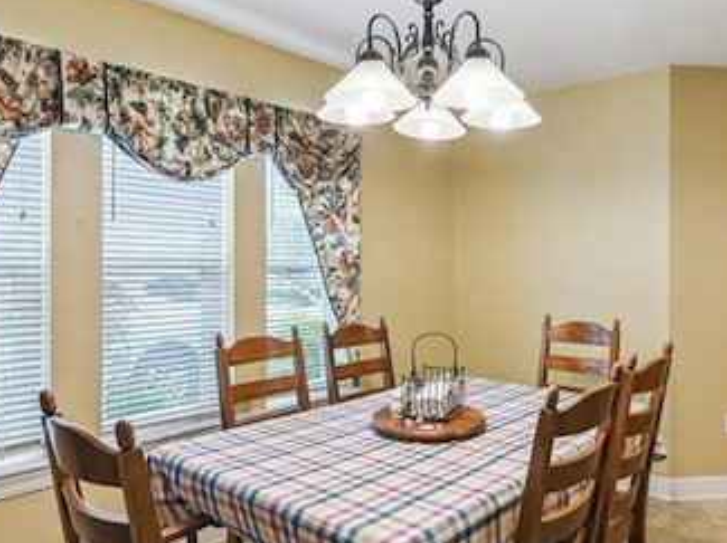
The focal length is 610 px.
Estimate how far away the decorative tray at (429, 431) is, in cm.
197.8
